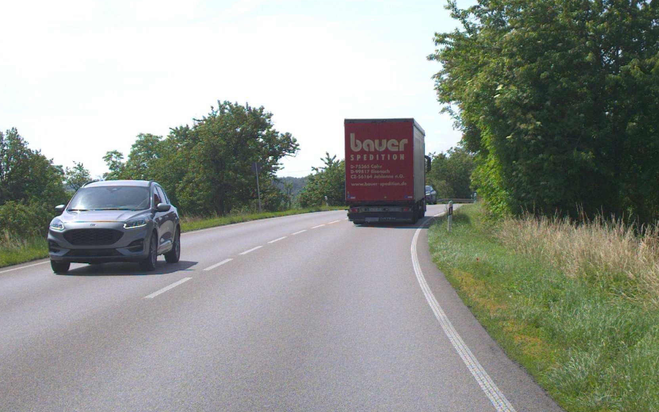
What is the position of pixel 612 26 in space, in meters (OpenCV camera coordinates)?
(6.88, -4.34, 33.09)

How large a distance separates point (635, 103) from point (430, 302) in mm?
18500

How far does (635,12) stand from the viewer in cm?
3384

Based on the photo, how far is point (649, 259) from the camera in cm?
1979

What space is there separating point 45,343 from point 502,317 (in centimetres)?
519

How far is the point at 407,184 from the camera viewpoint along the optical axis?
1929 inches

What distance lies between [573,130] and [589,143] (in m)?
0.73

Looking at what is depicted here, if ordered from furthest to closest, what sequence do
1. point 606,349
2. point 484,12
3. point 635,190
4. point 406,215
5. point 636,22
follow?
point 406,215, point 635,190, point 484,12, point 636,22, point 606,349

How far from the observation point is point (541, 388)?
10.2 m

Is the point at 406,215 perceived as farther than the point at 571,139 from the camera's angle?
Yes

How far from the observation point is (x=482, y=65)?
38.3 meters

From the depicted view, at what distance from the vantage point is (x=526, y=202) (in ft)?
115

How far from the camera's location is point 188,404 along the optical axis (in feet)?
30.7

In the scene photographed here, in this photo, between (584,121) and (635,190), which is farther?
(635,190)

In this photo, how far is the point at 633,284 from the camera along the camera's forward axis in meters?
17.2

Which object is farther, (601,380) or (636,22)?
(636,22)

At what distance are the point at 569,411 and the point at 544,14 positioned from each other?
26361 millimetres

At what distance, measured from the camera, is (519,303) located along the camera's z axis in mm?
17545

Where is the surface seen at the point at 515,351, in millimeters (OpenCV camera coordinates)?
(1714, 1329, 12515)

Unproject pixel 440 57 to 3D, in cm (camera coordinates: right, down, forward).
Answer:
(348, -462, 4262)

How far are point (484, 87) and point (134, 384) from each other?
2583 centimetres

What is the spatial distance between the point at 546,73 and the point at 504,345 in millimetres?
22601

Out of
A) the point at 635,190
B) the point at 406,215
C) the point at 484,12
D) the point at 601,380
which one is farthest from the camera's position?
the point at 406,215
